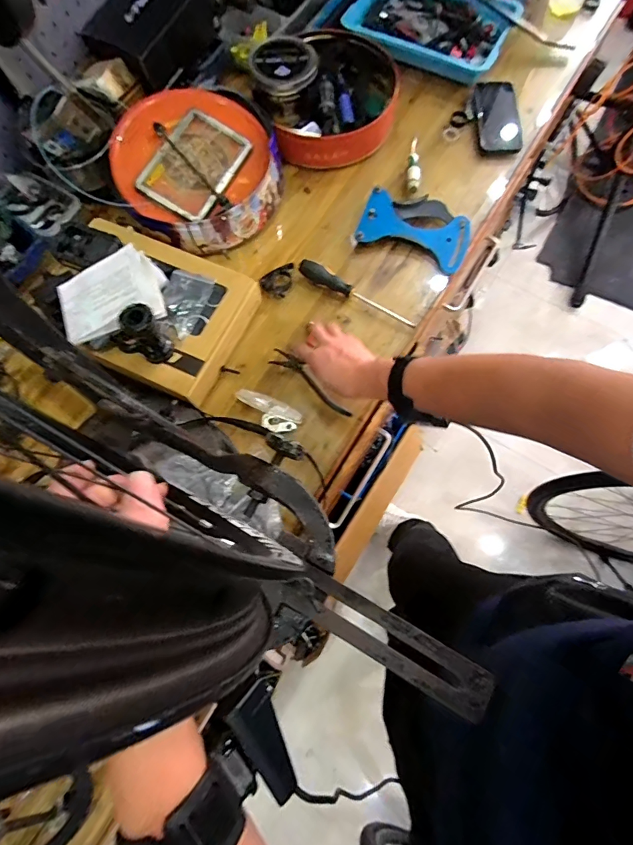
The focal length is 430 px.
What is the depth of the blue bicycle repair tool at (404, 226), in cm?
74.3
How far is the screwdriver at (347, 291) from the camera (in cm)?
72.5
